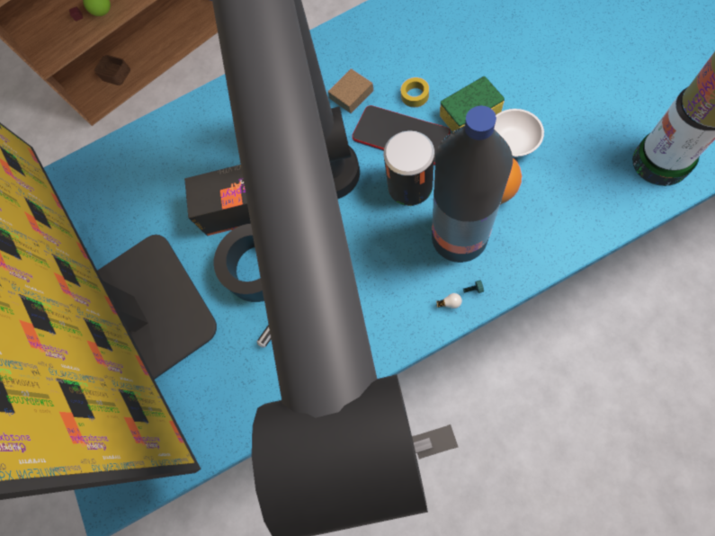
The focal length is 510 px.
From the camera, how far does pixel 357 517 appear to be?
0.265m

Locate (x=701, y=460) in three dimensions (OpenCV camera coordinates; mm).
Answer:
(816, 457, 1199)

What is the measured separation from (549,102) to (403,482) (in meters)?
0.778

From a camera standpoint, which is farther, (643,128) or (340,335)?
(643,128)

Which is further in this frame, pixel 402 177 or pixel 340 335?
pixel 402 177

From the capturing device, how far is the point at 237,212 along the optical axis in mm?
801

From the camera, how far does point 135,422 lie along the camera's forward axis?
0.539 meters

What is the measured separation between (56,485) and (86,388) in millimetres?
135

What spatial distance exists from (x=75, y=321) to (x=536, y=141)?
70.7 cm

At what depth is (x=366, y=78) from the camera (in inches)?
35.17

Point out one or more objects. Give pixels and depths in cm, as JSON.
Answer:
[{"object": "bowl", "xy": [520, 130], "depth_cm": 84.3}, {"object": "sponge", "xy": [468, 100], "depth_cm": 83.2}, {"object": "can", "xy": [409, 167], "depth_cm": 72.6}, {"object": "monitor", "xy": [82, 344], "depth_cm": 54.1}]

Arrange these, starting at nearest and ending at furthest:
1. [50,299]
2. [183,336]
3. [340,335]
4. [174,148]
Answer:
[340,335], [50,299], [183,336], [174,148]

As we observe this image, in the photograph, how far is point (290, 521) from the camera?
26.2 cm

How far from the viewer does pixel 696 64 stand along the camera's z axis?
84.8cm

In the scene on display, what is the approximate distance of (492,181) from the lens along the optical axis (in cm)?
55.9

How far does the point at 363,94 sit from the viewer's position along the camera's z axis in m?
0.891

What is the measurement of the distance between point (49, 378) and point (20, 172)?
38.3 centimetres

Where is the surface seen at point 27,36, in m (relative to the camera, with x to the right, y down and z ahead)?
(-1.039, -0.730, 1.589)
